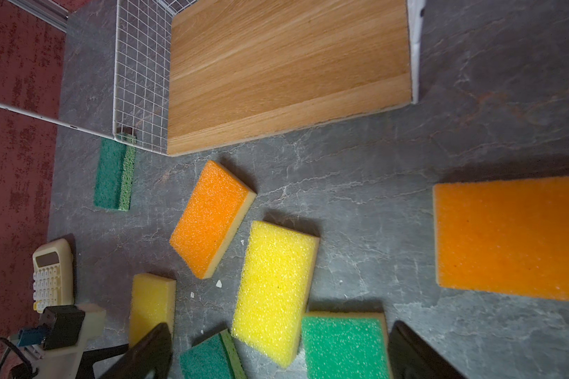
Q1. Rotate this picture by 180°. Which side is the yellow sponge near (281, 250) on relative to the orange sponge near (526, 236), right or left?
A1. Right.

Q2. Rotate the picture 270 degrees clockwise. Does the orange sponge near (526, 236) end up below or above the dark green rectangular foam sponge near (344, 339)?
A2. Above.

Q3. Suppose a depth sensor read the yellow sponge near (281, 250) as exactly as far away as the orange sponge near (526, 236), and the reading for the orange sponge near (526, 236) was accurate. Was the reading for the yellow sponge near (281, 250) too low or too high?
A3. Too low.

